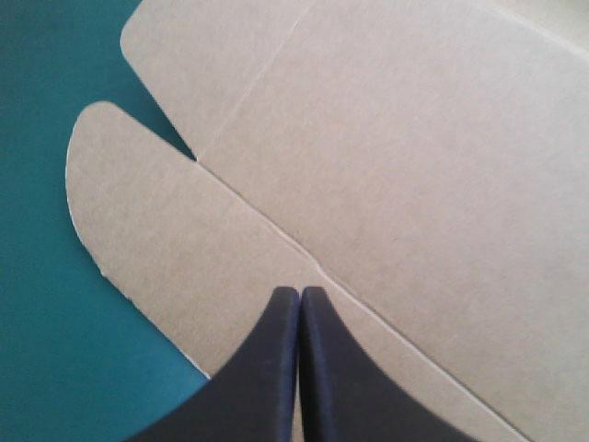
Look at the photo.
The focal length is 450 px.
**Camera distance of the surface at 100,193?
[A] 18.5cm
[B] 61.8cm
[C] 10.2cm
[D] 33.8cm**
D

**For my depth test, please say which of the surface at 462,369 and the surface at 304,133 is the farther object.
[A] the surface at 462,369
[B] the surface at 304,133**
B

**Estimate the camera's range to the surface at 253,343.
[A] 8.9cm
[B] 4.8cm**
A

**Order the surface at 271,321 and the surface at 29,58 by distance to the camera: which is closest?
[A] the surface at 271,321
[B] the surface at 29,58**
A

**what is distance of the surface at 107,101 to the camera
[A] 75.6cm
[B] 36.7cm**
B

**I'm wondering how far the surface at 304,133 is from the surface at 271,321.
[A] 21.8cm
[B] 12.2cm**
A

**What's the length of the vector from the surface at 29,58 to the surface at 100,193?
[A] 7.2cm
[B] 33.0cm
[C] 15.4cm
[D] 70.7cm**
C

